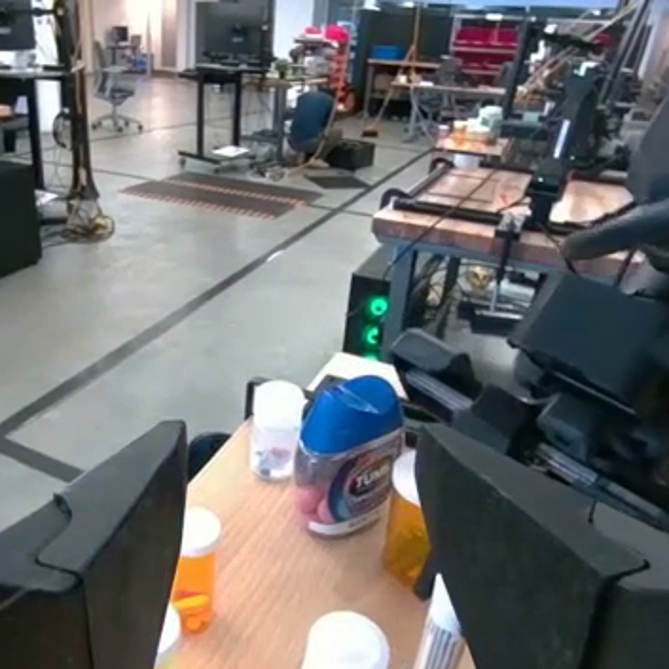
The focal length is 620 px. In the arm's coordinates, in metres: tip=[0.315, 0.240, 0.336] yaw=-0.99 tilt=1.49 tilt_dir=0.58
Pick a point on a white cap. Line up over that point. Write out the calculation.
White cap: pixel (349, 643)
Going straight down, the gripper lands: below the image
Error right in the image ≈ 0.030 m
Error up in the image ≈ 0.079 m
Image right, in the arm's axes = (cos(yaw), sin(yaw)) = (cos(-0.99), sin(-0.99)) = (0.549, -0.836)
Image up, in the arm's axes = (-sin(yaw), cos(yaw)) = (0.836, 0.549)
Move = error right · image right + error up · image up = 0.030 · (0.549, -0.836) + 0.079 · (0.836, 0.549) = (0.083, 0.018) m
Target = tip + move = (0.315, 0.240) + (0.083, 0.018) = (0.398, 0.258) m
Length of the move = √(0.083² + 0.018²) = 0.085 m
Lined up to begin with (within 0.02 m)? 0.085 ≥ 0.02, so no
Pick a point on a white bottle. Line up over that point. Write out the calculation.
White bottle: pixel (277, 397)
Going straight down, the gripper lands: below the image
Error right in the image ≈ 0.006 m
Error up in the image ≈ 0.270 m
Image right, in the arm's axes = (cos(yaw), sin(yaw)) = (cos(-0.99), sin(-0.99)) = (0.549, -0.836)
Image up, in the arm's axes = (-sin(yaw), cos(yaw)) = (0.836, 0.549)
Move = error right · image right + error up · image up = 0.006 · (0.549, -0.836) + 0.270 · (0.836, 0.549) = (0.229, 0.143) m
Target = tip + move = (0.315, 0.240) + (0.229, 0.143) = (0.544, 0.383) m
Length of the move = √(0.229² + 0.143²) = 0.270 m
Lined up to begin with (within 0.02 m)? 0.270 ≥ 0.02, so no
